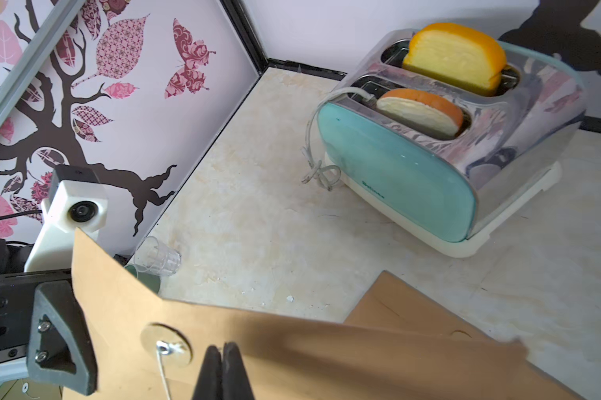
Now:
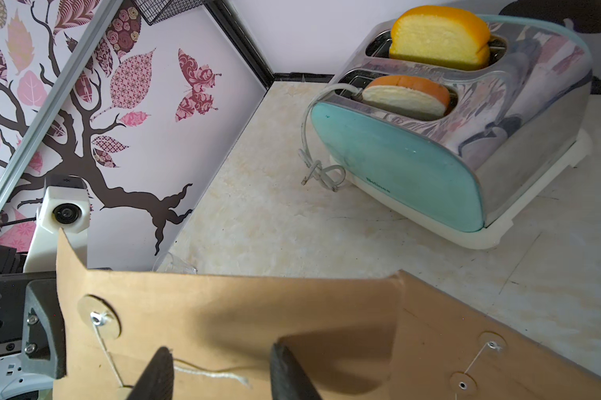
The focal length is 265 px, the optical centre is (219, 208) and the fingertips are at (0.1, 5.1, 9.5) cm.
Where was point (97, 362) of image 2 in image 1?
[146, 384]
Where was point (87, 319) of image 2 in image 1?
[151, 346]
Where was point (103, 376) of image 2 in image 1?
[151, 398]
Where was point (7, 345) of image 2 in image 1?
[9, 351]
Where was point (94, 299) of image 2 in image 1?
[166, 329]
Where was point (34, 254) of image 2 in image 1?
[40, 252]
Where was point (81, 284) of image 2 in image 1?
[147, 310]
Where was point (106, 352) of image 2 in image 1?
[164, 378]
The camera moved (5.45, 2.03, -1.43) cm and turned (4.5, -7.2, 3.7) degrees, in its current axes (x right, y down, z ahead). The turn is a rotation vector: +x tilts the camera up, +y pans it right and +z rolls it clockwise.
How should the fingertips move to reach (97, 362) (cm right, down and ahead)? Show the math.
Match in image 1: (146, 384)
Lens distortion: small
With the camera's turn undone = (146, 384) rotated by (-4.5, 7.2, -3.7) degrees = (190, 414)
Shift in x = 190 − 97 = 93 px
Pixels from centre = 190 − 219 = -29 px
Depth = (focal length × move right − pixels from centre × move ahead) ÷ shift = (265 × 5.45 − (-29) × (-1.43)) ÷ 93 = (1444.25 − 41.47) ÷ 93 = 1402.78 ÷ 93 = 15.1 cm
Right of the camera ≈ -7.0 cm
Down from the camera ≈ 8.2 cm
Offset = (right, down, depth) − fingertips = (-7.0, 8.2, 15.1) − (0.1, 5.1, 9.5) = (-7.1, 3.1, 5.6) cm
Between the fingers? no
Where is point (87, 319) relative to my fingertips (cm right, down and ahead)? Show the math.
Match in image 1: (151, 346)
Lens distortion: small
With the camera's turn undone = (151, 346) rotated by (-4.5, 7.2, -3.7) degrees = (193, 373)
Shift in x = 193 − 87 = 106 px
Pixels from centre = 193 − 219 = -26 px
Depth = (focal length × move right − pixels from centre × move ahead) ÷ shift = (265 × 5.45 − (-26) × (-1.43)) ÷ 106 = (1444.25 − 37.18) ÷ 106 = 1407.07 ÷ 106 = 13.3 cm
Right of the camera ≈ -6.7 cm
Down from the camera ≈ 5.2 cm
Offset = (right, down, depth) − fingertips = (-6.7, 5.2, 13.3) − (0.1, 5.1, 9.5) = (-6.8, 0.1, 3.8) cm
Between the fingers? no
